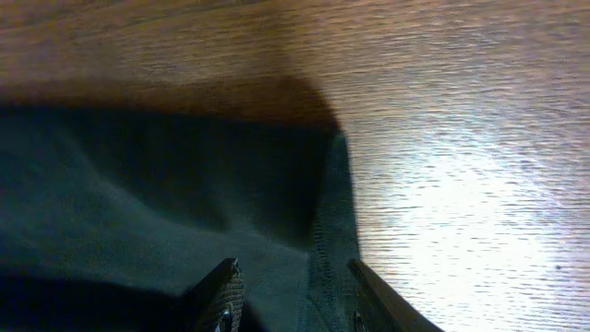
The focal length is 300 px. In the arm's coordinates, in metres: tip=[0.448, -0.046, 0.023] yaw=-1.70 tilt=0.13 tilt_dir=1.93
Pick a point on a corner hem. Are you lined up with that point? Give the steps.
Corner hem: at (324, 230)
Where the gripper would land: (300, 220)
Gap right in the picture ≈ 0.010 m
Gap up in the picture ≈ -0.005 m
Picture right, in the arm's axes = (cos(yaw), sin(yaw)) = (cos(-1.70), sin(-1.70)) = (-0.129, -0.992)
Picture up, in the arm's axes = (-sin(yaw), cos(yaw)) = (0.992, -0.129)
Move = gap right × picture right + gap up × picture up = 0.010 × (-0.129, -0.992) + (-0.005) × (0.992, -0.129) = (-0.006, -0.009) m
New position = tip + move = (0.448, -0.046) + (-0.006, -0.009) = (0.442, -0.055) m
Length of the move = √((-0.006)² + (-0.009)²) = 0.011 m
Lined up (within 0.02 m)? 0.011 < 0.02, so yes
